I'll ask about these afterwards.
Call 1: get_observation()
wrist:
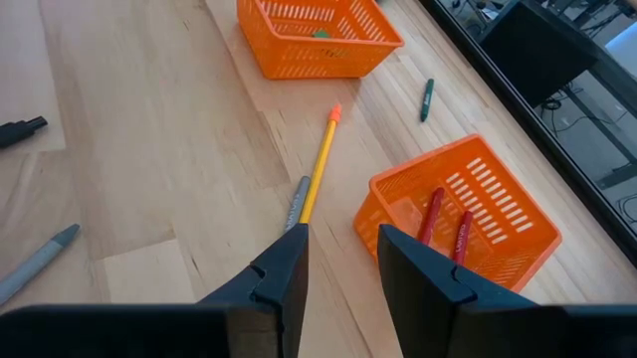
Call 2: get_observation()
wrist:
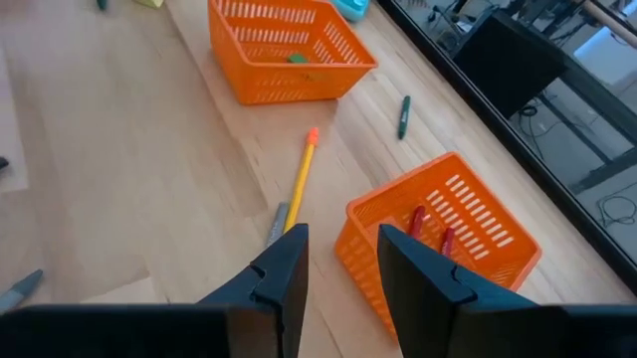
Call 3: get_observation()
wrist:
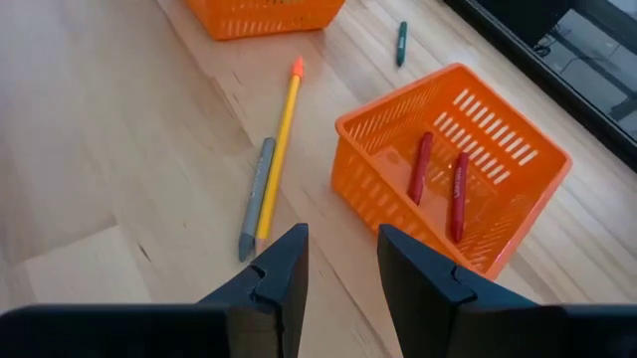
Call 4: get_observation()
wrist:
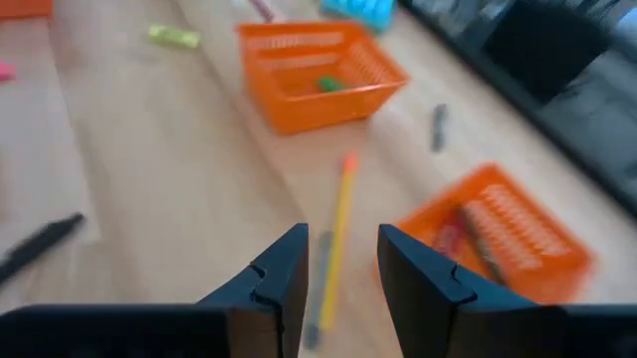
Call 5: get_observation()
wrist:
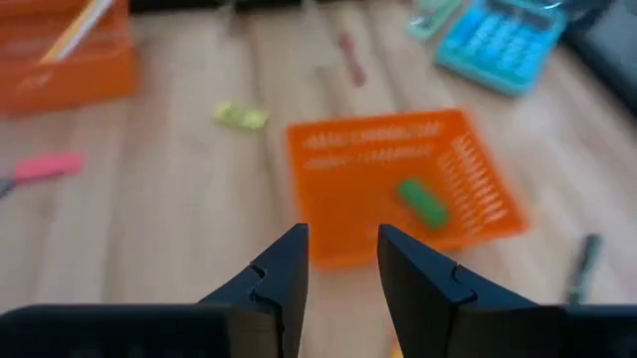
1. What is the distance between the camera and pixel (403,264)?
Around 8.3 centimetres.
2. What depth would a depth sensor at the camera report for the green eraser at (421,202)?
Around 27.3 centimetres.
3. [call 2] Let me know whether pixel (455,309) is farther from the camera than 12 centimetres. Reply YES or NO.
NO.
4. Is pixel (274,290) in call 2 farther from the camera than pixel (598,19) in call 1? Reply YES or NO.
NO.
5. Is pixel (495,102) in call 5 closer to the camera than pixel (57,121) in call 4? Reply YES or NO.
NO.
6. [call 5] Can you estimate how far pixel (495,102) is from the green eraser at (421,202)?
Around 17.4 centimetres.
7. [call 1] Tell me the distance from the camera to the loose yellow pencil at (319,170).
Around 27.0 centimetres.
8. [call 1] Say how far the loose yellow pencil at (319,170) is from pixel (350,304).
Around 10.7 centimetres.
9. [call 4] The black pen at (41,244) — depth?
Around 20.1 centimetres.
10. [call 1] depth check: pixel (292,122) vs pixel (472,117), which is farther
Pixel (472,117).
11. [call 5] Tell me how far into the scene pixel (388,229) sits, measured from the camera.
Around 10.3 centimetres.
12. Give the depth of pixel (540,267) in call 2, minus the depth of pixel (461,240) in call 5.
13.7 centimetres.
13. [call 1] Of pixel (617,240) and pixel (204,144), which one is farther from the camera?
Pixel (617,240).
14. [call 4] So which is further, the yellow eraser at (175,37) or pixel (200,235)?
The yellow eraser at (175,37).
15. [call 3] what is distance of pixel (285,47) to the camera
Around 29.6 centimetres.
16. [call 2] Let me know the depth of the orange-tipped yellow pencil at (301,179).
Around 27.8 centimetres.
